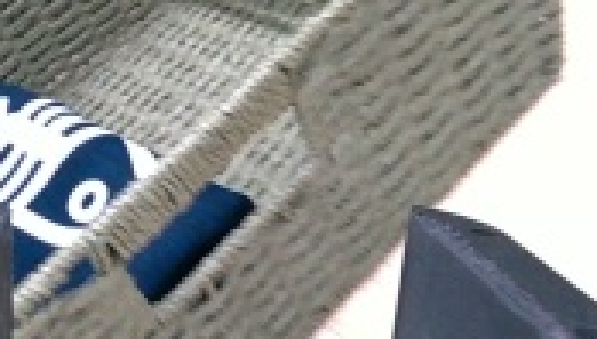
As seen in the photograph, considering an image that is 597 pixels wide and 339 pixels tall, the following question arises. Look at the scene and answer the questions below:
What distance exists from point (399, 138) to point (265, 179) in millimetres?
91

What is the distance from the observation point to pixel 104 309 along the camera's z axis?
221 millimetres

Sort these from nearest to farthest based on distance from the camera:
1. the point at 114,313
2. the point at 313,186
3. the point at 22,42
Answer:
the point at 114,313, the point at 313,186, the point at 22,42

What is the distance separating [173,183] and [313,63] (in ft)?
0.214

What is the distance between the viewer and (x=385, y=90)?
0.291m

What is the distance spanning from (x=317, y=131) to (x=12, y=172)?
0.555 ft

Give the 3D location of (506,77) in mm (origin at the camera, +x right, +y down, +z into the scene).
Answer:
(86, -39, 348)

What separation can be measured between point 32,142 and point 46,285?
174mm

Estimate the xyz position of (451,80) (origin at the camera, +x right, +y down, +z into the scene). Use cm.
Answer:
(5.8, -3.5, 31.9)

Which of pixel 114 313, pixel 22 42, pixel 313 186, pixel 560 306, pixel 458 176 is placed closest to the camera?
pixel 560 306

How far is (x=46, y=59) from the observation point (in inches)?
18.04

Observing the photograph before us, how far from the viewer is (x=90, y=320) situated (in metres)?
0.219

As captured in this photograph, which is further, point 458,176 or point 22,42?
point 22,42

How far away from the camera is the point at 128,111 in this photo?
0.444 meters

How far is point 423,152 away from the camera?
322 mm

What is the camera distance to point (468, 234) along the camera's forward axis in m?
0.099

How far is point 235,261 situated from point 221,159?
0.142ft

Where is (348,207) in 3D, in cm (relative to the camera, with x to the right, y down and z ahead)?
(1.8, 1.5, 29.7)

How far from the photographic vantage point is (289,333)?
0.977ft

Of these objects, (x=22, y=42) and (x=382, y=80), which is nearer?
(x=382, y=80)

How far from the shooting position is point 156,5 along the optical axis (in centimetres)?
51.0

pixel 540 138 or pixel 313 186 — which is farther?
pixel 540 138

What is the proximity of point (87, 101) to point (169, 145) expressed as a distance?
0.284ft
